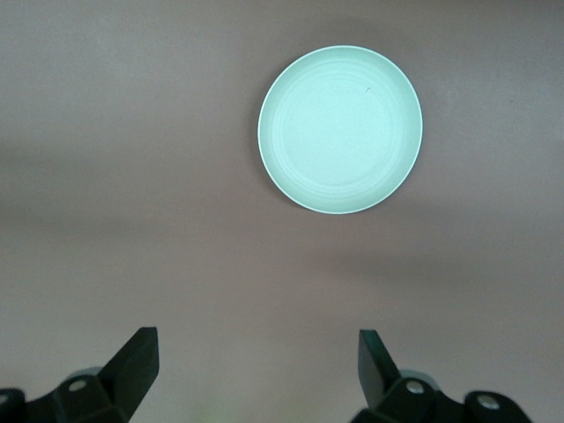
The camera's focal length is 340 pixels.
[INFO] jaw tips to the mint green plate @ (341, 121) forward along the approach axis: 33.4 centimetres
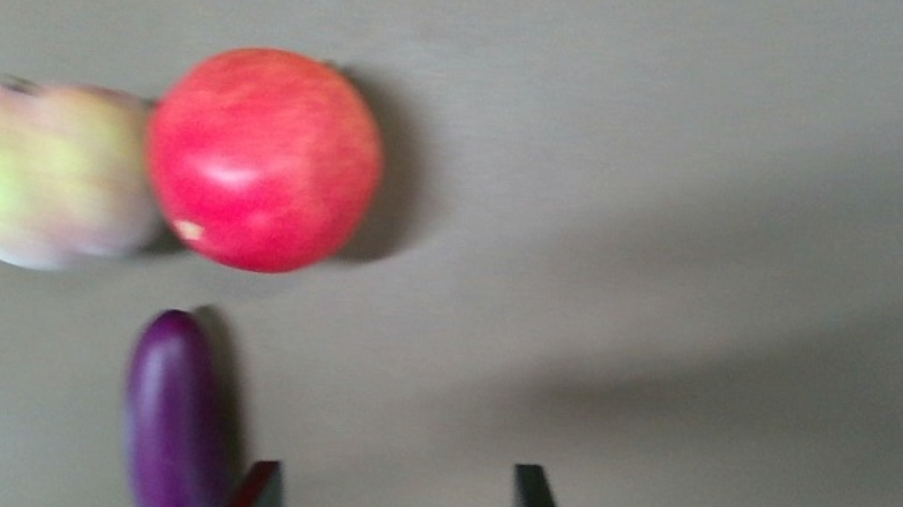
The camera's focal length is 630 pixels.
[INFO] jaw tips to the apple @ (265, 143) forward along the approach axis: 3.7 centimetres
